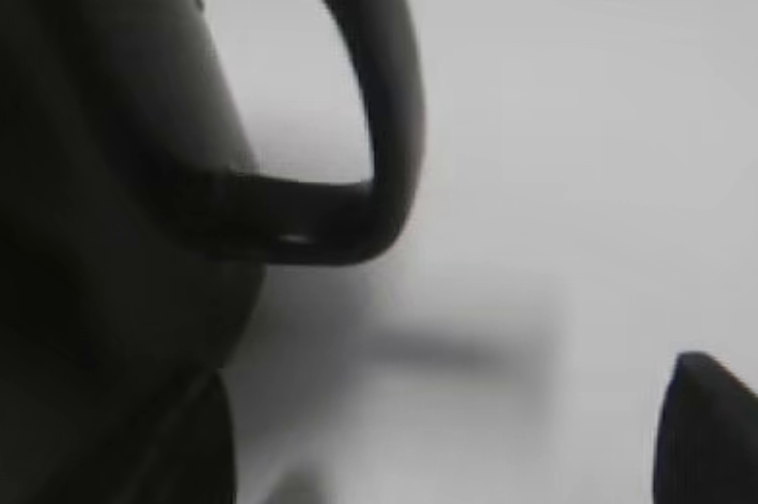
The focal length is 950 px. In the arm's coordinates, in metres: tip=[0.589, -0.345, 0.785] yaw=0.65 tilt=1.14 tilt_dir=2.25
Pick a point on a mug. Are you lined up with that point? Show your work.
Mug: at (59, 218)
Where the gripper would land if lowered straight down: (453, 493)
Error right in the image: about -0.041 m
Error up in the image: about 0.011 m
Image right, in the arm's axes = (cos(yaw), sin(yaw)) = (cos(0.65), sin(0.65)) = (0.796, 0.605)
Image up, in the arm's axes = (-sin(yaw), cos(yaw)) = (-0.605, 0.796)
Move = error right * image right + error up * image up = -0.041 * (0.796, 0.605) + 0.011 * (-0.605, 0.796) = (-0.039, -0.016) m
Target = tip + move = (0.589, -0.345) + (-0.039, -0.016) = (0.550, -0.361) m
Distance to move = sqrt((-0.039)^2 + (-0.016)^2) = 0.042 m
Lined up (within 0.02 m)? 0.042 >= 0.02, so no
